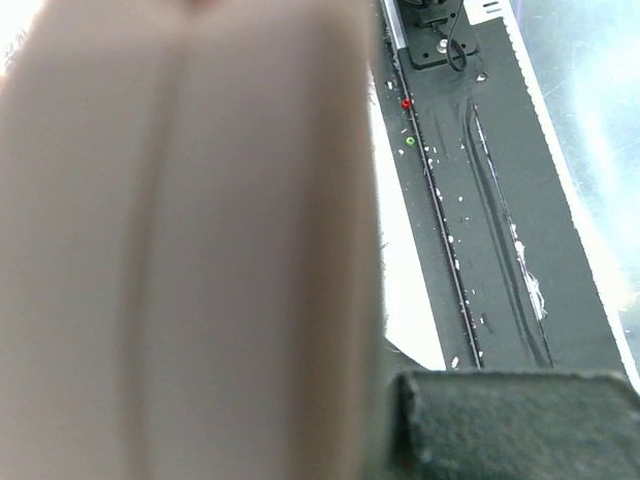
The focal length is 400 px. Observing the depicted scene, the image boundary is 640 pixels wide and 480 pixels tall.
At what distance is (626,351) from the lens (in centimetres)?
36.0

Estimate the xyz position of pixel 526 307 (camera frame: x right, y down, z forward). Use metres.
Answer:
(0.197, 0.064, 0.380)

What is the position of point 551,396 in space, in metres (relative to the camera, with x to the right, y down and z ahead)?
(0.019, 0.013, 0.033)

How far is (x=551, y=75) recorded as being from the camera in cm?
42.3

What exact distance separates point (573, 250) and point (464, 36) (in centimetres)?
25.4

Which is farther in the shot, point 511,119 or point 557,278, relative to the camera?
point 511,119

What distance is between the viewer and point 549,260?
0.384 m

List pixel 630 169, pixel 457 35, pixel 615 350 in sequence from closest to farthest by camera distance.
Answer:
pixel 615 350 → pixel 630 169 → pixel 457 35

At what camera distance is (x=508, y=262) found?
1.282 feet

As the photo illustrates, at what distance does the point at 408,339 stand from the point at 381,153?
0.195m

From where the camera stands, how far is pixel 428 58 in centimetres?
43.9

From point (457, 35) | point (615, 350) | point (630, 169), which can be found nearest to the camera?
point (615, 350)

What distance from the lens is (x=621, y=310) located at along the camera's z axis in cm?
36.8

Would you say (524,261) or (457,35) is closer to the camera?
(524,261)

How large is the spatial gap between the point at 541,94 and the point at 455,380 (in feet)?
1.553

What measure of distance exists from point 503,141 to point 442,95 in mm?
81

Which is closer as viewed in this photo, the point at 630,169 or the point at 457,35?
the point at 630,169

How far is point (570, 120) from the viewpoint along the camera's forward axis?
0.410m

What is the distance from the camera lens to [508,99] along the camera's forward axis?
422mm

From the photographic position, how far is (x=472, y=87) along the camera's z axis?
43.0 centimetres

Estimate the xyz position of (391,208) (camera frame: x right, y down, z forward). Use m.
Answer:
(0.074, -0.033, 0.418)

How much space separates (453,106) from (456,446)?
447mm
